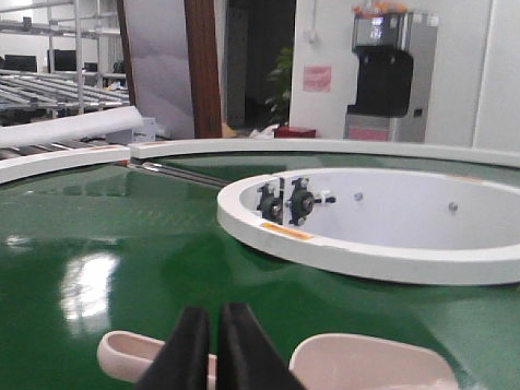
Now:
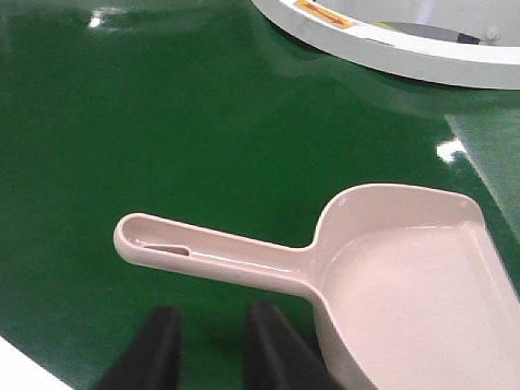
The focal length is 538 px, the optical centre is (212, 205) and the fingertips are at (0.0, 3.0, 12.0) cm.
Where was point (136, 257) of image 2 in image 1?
[118, 367]
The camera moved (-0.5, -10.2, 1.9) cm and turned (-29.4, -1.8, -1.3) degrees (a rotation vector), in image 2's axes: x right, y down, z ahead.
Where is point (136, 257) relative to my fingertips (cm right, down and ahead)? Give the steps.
Same point in image 1: (118, 367)
Lens distortion: small
Without the rotation = (118, 367) rotated by (29.4, 1.8, 1.3) degrees = (137, 82)
Shift in y = 82 - 257 = -175 px
Pixels from centre = 82 - 205 = -123 px
Depth = (focal length × move down - pixels from centre × move ahead) / shift = (538 × (-10.2) - (-123) × 1.9) / (-175) = (-5487.6 - (-233.7)) / (-175) = -5253.9 / (-175) = 30.0 cm
Right of the camera = (x - centre x) × depth / focal length = (136 - 212) × 30.0 / 538 = -4.2 cm
Down from the camera = (y - centre y) × depth / focal length = (257 - 205) × 30.0 / 538 = 2.9 cm
From the fingertips = (right, down, depth) - fingertips = (-4.2, 2.9, 30.0) - (0.0, 3.0, 12.0) = (-4.2, -0.1, 18.0) cm
If I closed now, would that point be between the fingertips? no
